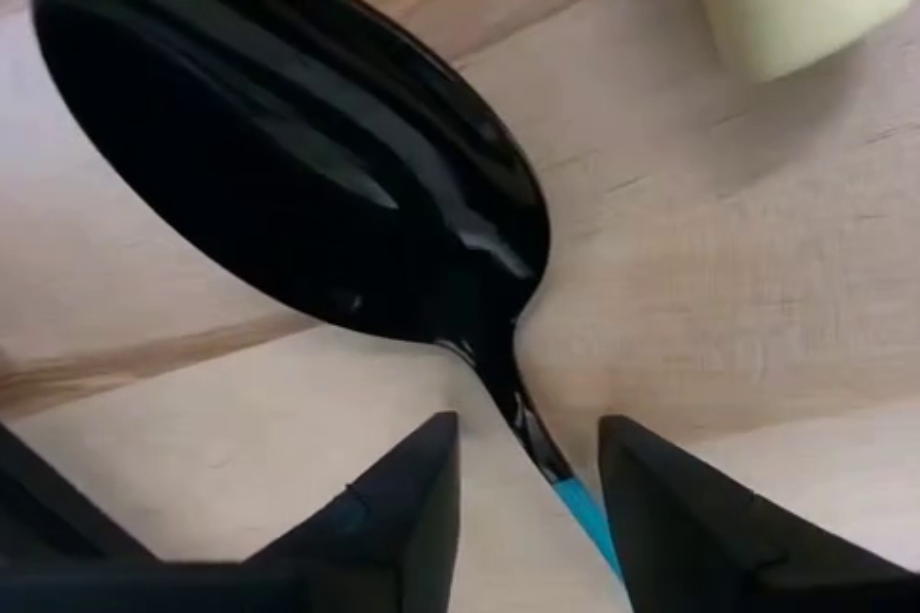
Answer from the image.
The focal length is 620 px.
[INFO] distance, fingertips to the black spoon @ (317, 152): 2.5 inches
